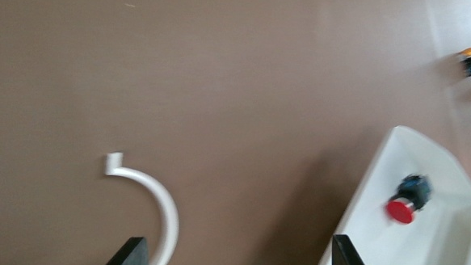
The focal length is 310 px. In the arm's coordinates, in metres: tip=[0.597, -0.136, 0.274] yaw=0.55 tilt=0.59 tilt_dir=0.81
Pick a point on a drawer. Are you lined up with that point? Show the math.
Drawer: pixel (380, 186)
Going straight down, the gripper lands at: (134, 186)
Gap right in the image ≈ 0.297 m
Gap up in the image ≈ -0.011 m
Image right, in the arm's axes = (cos(yaw), sin(yaw)) = (cos(0.55), sin(0.55)) = (0.853, 0.523)
Image up, in the arm's axes = (-sin(yaw), cos(yaw)) = (-0.523, 0.853)
Move = gap right × image right + gap up × image up = 0.297 × (0.853, 0.523) + (-0.011) × (-0.523, 0.853) = (0.259, 0.146) m
New position = tip + move = (0.597, -0.136) + (0.259, 0.146) = (0.856, 0.010) m
Length of the move = √(0.259² + 0.146²) = 0.297 m
Lined up (within 0.02 m)? 0.297 ≥ 0.02, so no
